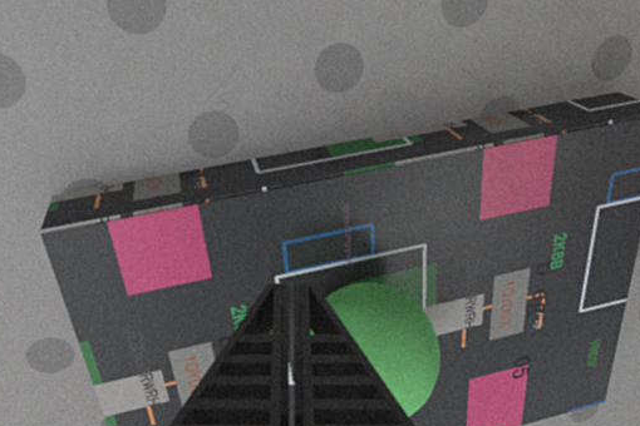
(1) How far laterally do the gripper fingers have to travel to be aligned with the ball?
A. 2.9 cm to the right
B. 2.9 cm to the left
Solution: A. 2.9 cm to the right
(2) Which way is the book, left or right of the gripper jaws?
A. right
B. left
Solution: A. right
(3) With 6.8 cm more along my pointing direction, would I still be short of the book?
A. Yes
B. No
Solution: B. No
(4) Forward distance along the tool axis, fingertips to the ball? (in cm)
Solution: 1.2 cm
